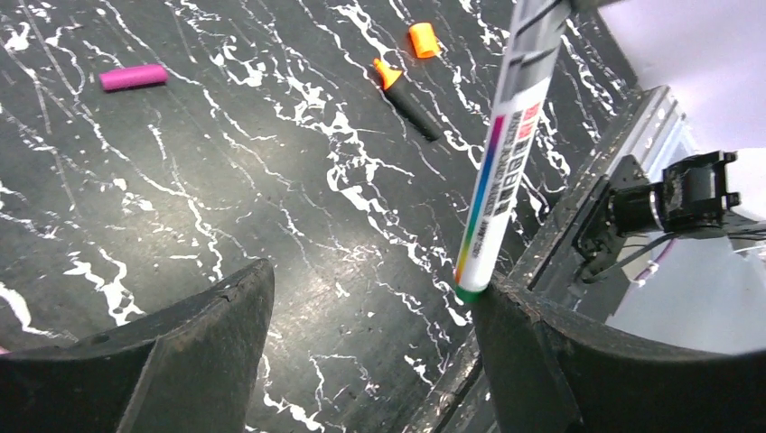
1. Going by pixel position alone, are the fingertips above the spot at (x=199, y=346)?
yes
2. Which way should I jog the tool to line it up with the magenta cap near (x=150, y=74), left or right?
left
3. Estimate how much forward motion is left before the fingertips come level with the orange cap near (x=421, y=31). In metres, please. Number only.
0.327
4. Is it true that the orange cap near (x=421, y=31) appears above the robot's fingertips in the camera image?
yes
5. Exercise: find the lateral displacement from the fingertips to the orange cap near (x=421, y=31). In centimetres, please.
right by 4.9
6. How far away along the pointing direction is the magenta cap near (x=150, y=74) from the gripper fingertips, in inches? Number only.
7.1
